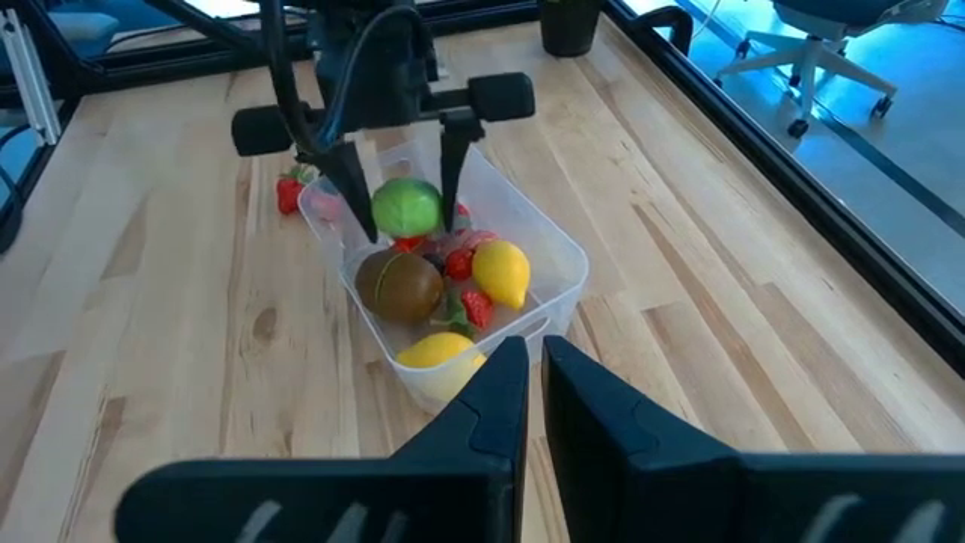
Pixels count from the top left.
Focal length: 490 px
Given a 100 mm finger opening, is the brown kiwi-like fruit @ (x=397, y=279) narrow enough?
yes
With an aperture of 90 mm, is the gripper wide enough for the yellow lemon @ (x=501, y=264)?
yes
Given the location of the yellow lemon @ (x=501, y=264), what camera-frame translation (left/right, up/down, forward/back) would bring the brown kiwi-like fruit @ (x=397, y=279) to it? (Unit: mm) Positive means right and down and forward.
(74, -11, -24)
